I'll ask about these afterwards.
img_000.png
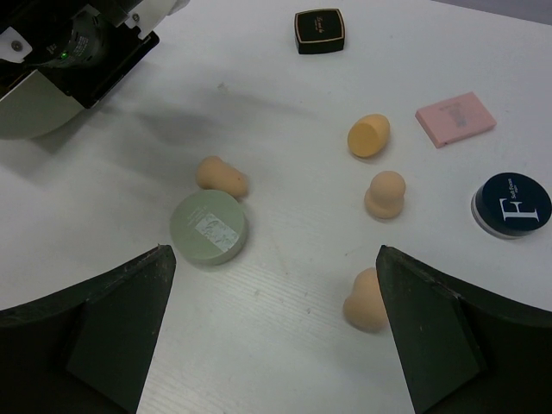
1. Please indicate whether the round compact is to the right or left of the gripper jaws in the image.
right
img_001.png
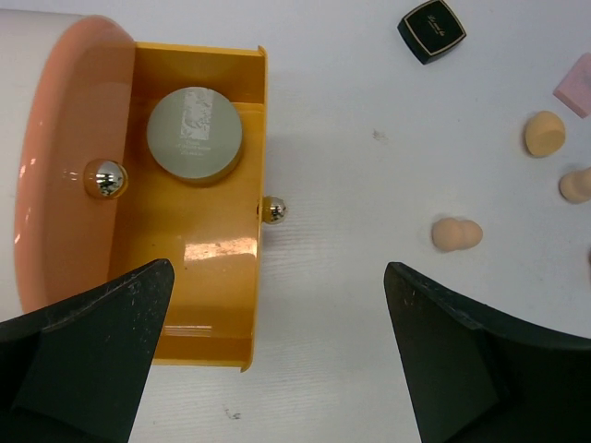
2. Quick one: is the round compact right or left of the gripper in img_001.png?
left
